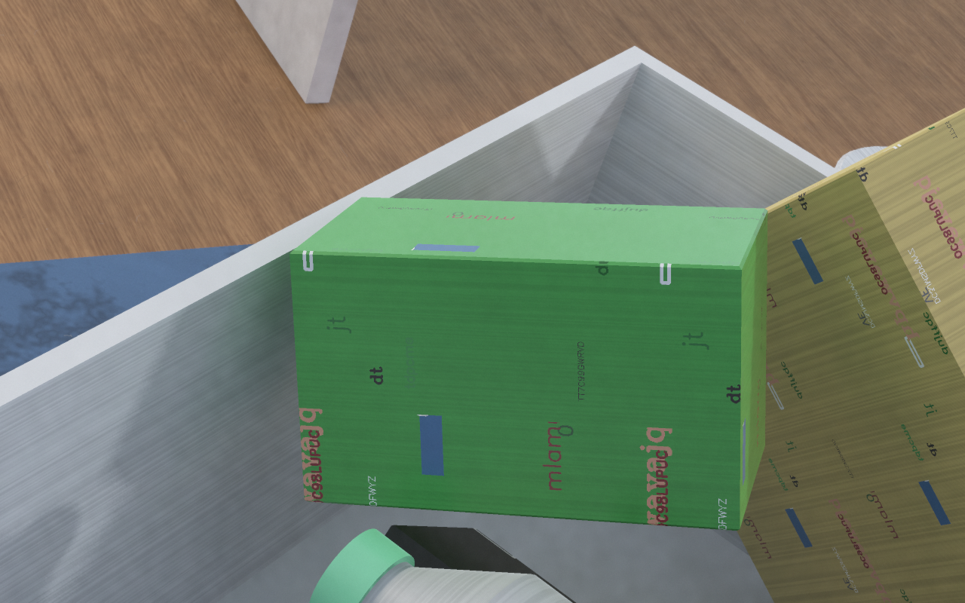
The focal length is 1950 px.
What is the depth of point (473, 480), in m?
0.553
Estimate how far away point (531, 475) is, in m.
0.548
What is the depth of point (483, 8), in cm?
250.8
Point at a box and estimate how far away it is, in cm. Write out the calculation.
Position in the image: (534, 359)
Opposite edges: (296, 356), (765, 369)
Size in the image = √((765 − 296)² + (369 − 356)²) = 469 px
Actual size ≈ 13.8 cm
Distance from the camera = focal length × actual size ÷ size in the image = 1950 × 13.8 ÷ 469 = 57.4 cm
